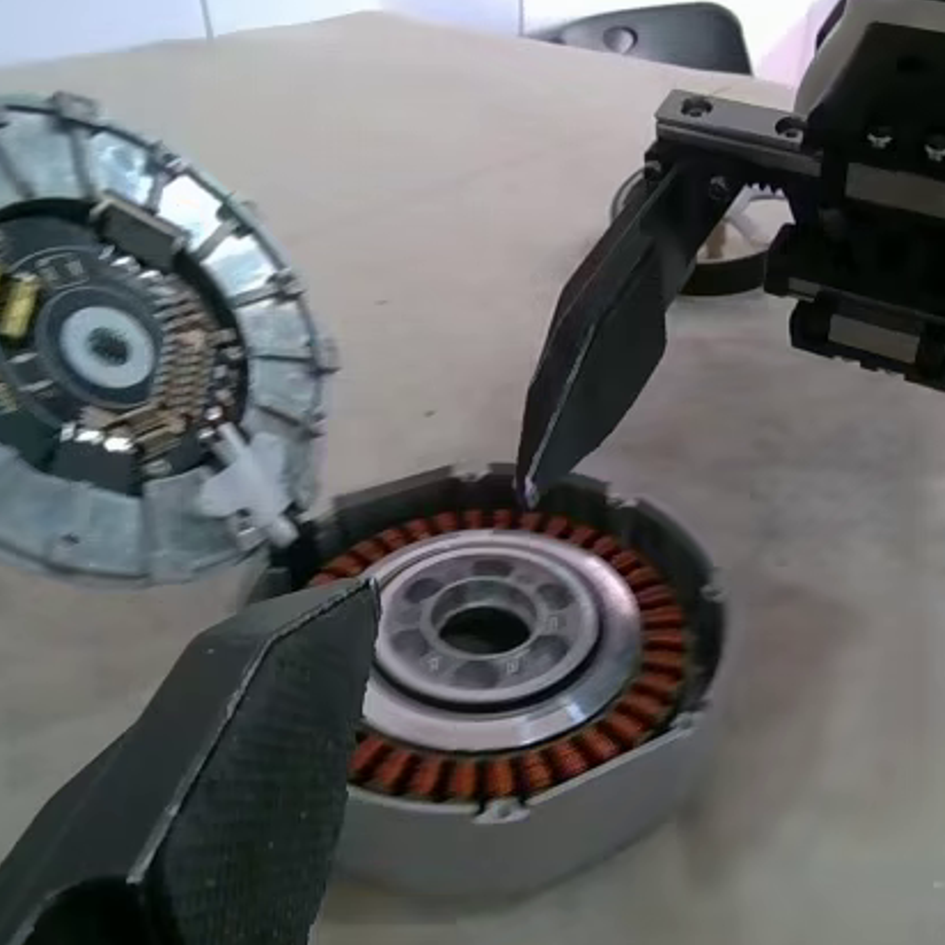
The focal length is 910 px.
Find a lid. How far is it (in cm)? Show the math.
Position in the image: (102, 358)
Opposite edges: (102, 118), (102, 579)
Apparent size = 579 − 118 = 461 px
Actual size ≈ 7.1 cm
Distance from the camera = focal length × actual size / apparent size = 910 × 7.1 / 461 = 14.0 cm
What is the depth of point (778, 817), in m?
0.17
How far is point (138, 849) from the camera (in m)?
0.06
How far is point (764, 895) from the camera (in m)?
0.15
